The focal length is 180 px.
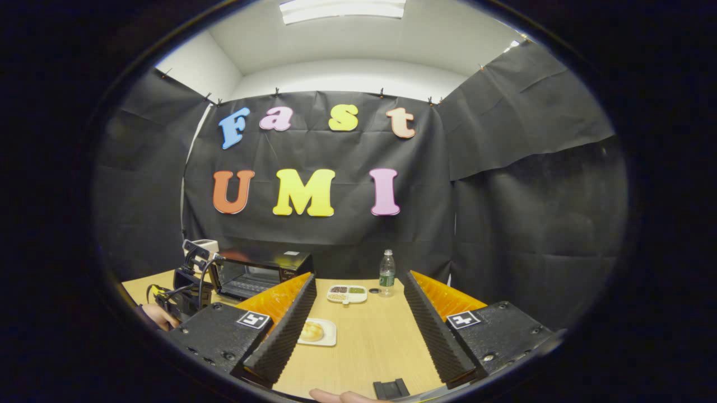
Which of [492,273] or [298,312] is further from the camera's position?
[492,273]

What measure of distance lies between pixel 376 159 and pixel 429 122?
0.55 m

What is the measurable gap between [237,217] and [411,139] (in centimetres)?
125.1

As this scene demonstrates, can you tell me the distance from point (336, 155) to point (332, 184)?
0.21 metres

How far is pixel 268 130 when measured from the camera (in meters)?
0.98

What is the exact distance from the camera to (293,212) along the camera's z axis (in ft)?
3.15

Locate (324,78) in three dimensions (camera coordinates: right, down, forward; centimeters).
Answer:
(-31.5, -123.4, 115.1)

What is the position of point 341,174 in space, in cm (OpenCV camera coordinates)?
(-10.8, -20.1, 103.1)

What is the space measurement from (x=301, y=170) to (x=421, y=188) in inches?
28.96

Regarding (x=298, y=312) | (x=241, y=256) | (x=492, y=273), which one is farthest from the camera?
(x=492, y=273)

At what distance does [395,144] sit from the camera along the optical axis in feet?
3.56

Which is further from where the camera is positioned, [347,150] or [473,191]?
[347,150]

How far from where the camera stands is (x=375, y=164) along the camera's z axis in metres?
1.05

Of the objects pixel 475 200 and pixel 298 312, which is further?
pixel 475 200

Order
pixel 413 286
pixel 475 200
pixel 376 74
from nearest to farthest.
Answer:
pixel 413 286, pixel 475 200, pixel 376 74

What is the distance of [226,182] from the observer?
0.90 meters

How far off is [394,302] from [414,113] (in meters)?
1.34

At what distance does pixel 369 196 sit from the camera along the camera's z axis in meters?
1.02

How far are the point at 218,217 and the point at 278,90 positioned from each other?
116.1 centimetres

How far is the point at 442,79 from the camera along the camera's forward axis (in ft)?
4.37

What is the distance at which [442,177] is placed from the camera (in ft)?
3.52

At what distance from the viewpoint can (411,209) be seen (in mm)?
1036

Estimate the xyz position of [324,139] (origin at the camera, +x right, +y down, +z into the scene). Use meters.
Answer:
(-0.226, -0.469, 1.046)
